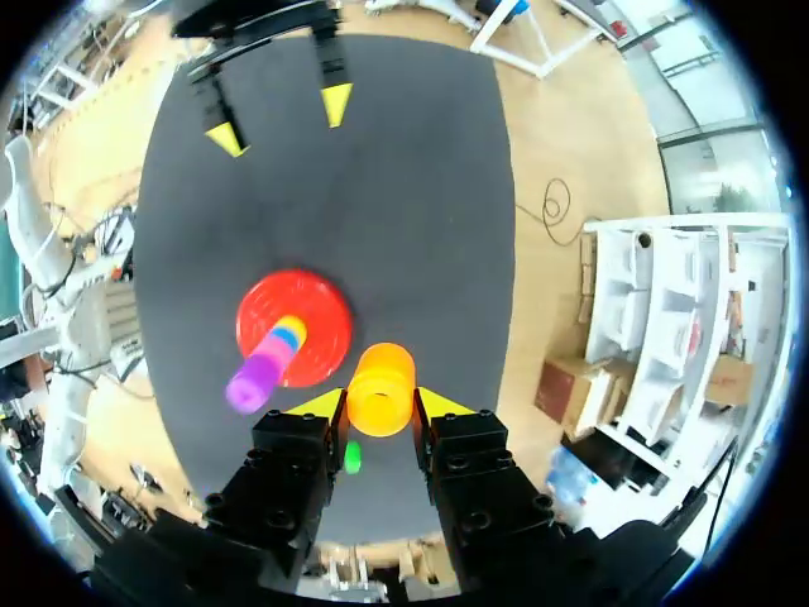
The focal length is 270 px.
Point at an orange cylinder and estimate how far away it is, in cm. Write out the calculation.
Location: (383, 382)
Edge pixels: (349, 385), (412, 393)
Apparent span = √((412 - 349)² + (393 - 385)²) = 64 px
True span ≈ 2.7 cm
Distance = focal length × true span / apparent span = 270 × 2.7 / 64 = 11.4 cm
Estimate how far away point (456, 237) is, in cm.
38.6
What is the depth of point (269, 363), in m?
0.214
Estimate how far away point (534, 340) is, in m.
1.262
